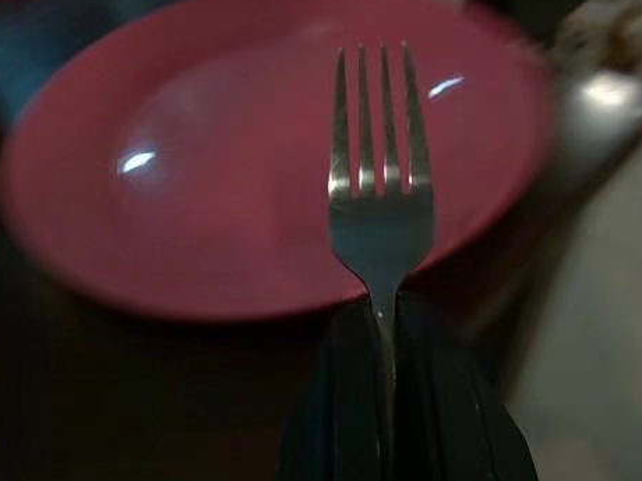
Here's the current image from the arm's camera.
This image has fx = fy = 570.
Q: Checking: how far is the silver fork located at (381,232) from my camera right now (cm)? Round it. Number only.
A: 12
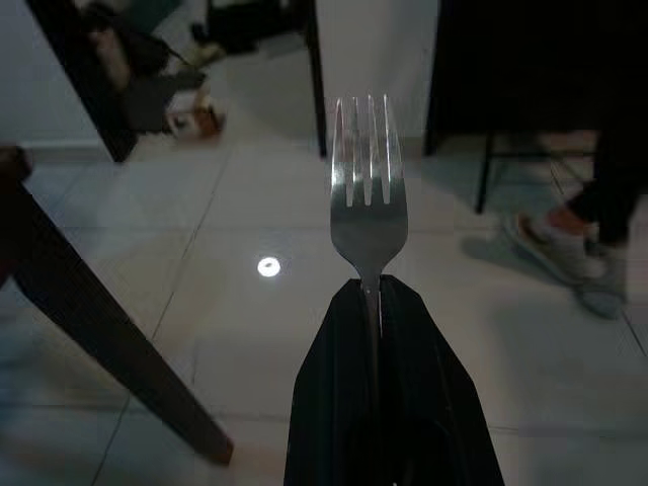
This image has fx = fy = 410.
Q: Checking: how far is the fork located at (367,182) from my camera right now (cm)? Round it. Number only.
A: 13
